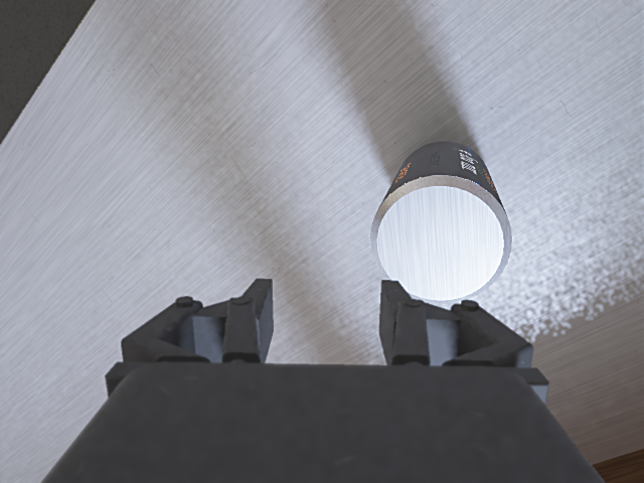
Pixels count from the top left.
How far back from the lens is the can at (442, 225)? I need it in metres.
0.199 metres
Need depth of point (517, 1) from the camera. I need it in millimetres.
262 millimetres
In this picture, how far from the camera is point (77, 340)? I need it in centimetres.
47.8 centimetres
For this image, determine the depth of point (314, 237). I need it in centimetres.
35.5 centimetres
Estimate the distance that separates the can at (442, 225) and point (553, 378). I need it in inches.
8.9 inches
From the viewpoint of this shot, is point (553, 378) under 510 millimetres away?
Yes
